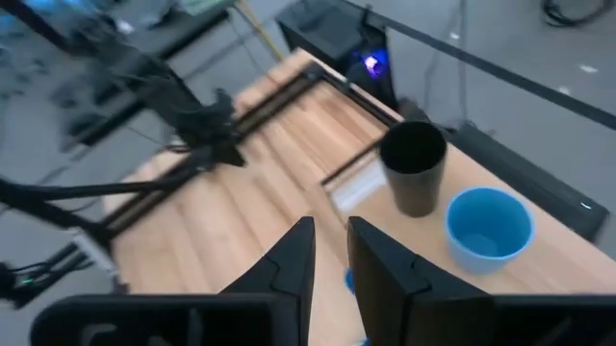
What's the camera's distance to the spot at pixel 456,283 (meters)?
About 0.064 m
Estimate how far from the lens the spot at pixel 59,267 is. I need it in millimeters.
About 837 mm
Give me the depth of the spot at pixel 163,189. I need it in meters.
About 0.822 m
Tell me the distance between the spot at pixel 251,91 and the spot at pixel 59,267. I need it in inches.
About 28.6 in
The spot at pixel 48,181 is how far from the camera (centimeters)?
About 249.1 cm
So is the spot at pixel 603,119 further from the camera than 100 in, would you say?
No
